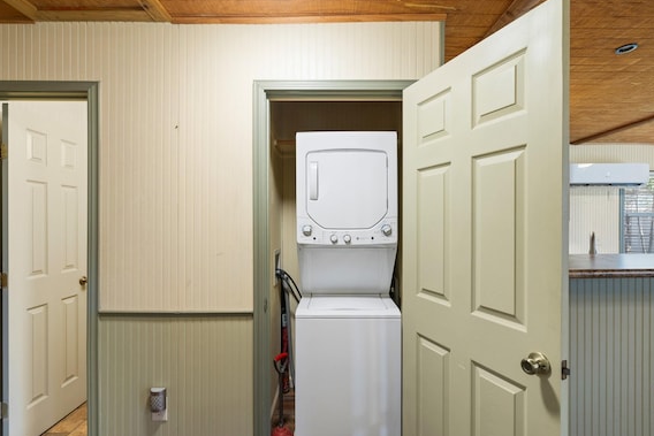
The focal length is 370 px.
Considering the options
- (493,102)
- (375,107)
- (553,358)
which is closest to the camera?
(553,358)

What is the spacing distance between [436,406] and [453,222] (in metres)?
0.77

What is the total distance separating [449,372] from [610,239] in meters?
5.06

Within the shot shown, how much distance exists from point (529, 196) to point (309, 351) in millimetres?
1310

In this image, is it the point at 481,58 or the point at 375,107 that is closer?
the point at 481,58

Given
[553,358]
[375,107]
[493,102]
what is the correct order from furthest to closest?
1. [375,107]
2. [493,102]
3. [553,358]

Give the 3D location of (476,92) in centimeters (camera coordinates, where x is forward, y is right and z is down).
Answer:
(131, 54, -45)

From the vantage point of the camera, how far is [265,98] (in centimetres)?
180

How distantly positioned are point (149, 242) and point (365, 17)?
1496 millimetres

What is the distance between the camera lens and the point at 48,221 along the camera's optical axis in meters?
2.33

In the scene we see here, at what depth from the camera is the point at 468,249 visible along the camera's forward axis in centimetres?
133

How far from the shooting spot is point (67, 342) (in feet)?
8.10

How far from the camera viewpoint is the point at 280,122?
2731mm

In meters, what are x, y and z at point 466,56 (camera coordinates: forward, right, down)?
(1.34, 0.52, -0.59)

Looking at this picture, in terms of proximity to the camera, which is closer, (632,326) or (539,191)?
(539,191)

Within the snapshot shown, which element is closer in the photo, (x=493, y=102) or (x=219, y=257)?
(x=493, y=102)

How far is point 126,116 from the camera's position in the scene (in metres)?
1.80

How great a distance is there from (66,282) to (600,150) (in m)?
6.37

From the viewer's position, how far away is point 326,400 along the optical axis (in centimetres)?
191

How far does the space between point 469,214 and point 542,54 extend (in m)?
0.55

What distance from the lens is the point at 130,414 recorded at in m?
1.81

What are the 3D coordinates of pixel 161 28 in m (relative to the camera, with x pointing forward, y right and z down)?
(1.80, -0.80, -0.92)

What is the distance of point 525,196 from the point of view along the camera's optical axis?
1.13m
